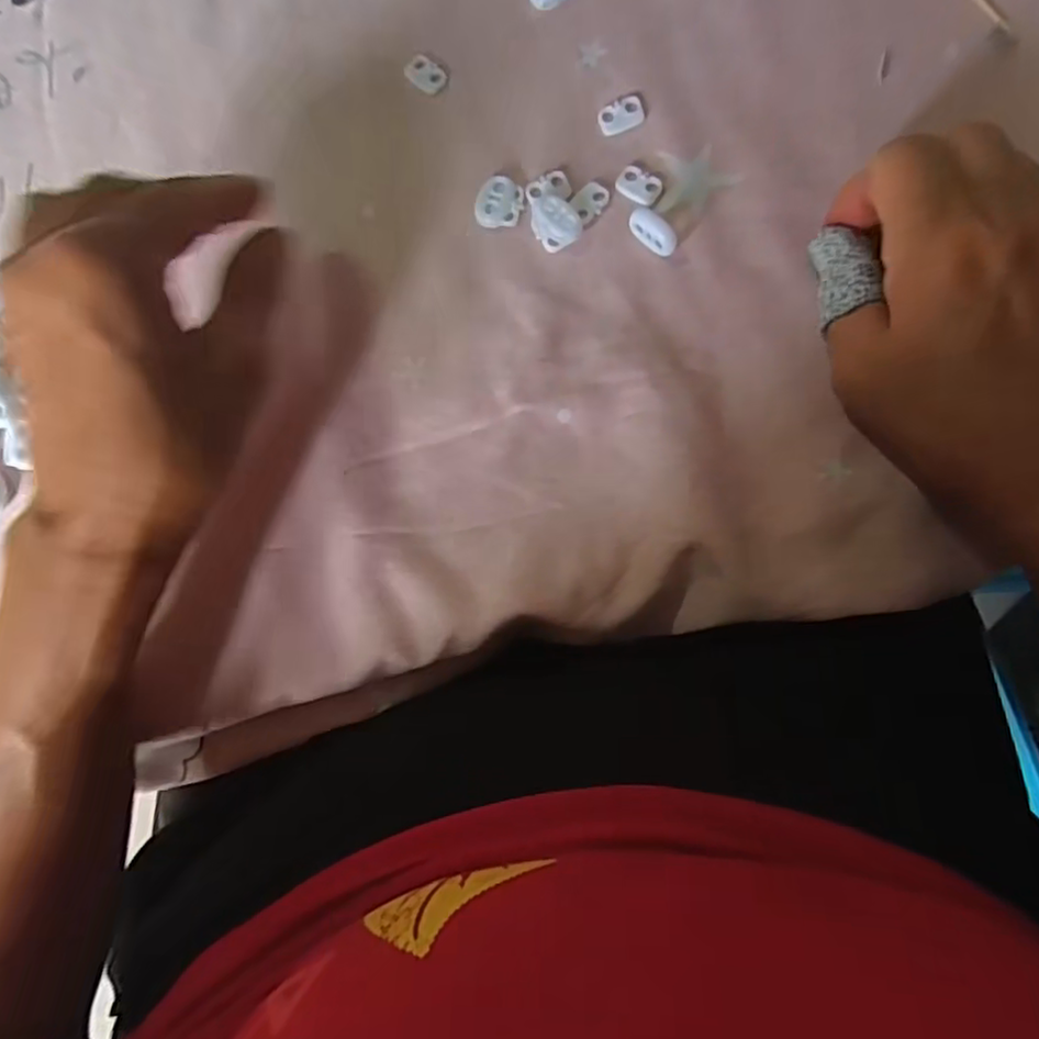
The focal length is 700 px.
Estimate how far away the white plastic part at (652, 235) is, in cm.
28.1
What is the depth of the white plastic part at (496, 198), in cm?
29.1
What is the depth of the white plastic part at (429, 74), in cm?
30.4
